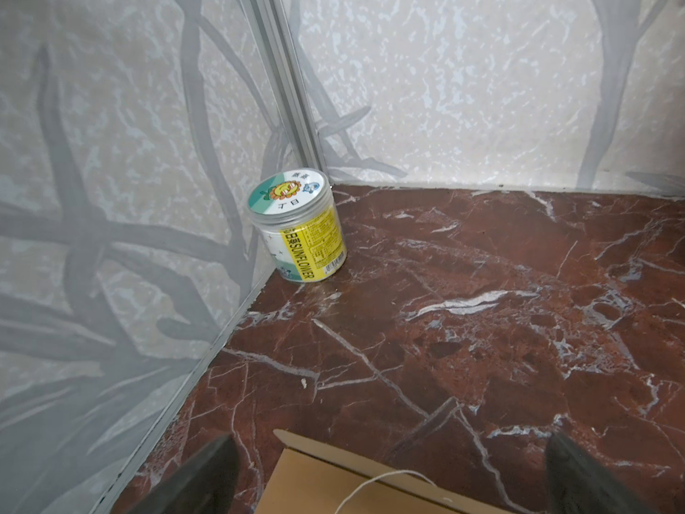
| the small tub width | 2.9 in |
